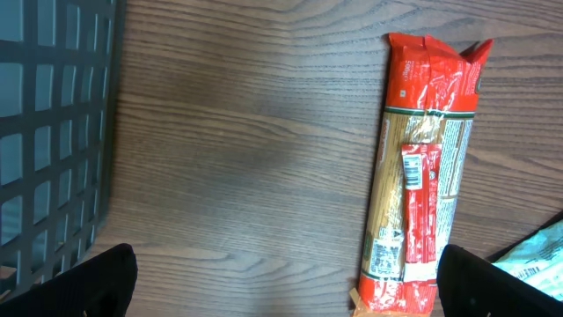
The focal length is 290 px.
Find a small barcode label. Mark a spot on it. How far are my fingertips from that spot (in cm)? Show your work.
Where the fingertips would meet: at (280, 260), depth ≈ 9.5 cm
Small barcode label: at (413, 158), depth ≈ 25.6 cm
Ahead = object depth - fingertip depth = 25.6 - 9.5 = 16.1 cm
Right of the fingertips ≈ 11.9 cm
Down from the fingertips ≈ -3.4 cm
Distance = √(ahead² + right² + down²) = √(16.1² + 11.9² + (-3.4)²) = 20.3 cm
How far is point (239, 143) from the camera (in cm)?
29.4
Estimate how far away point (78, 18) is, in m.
0.192
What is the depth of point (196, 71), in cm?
27.4
